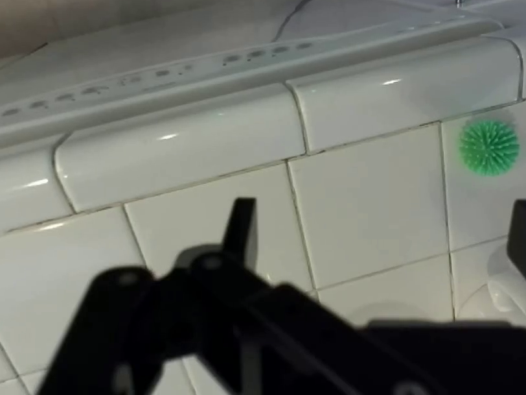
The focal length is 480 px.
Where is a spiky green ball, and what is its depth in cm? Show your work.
Location: (490, 146)
Endpoints: (489, 120), (489, 176)
Size in pixels = 176 - 120 = 56 px
Physical size ~ 3.7 cm
Depth = focal length * physical size / size in pixels = 480 * 3.7 / 56 = 31.7 cm
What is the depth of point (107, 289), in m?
0.104
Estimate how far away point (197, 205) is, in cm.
32.1
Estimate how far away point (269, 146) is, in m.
0.315
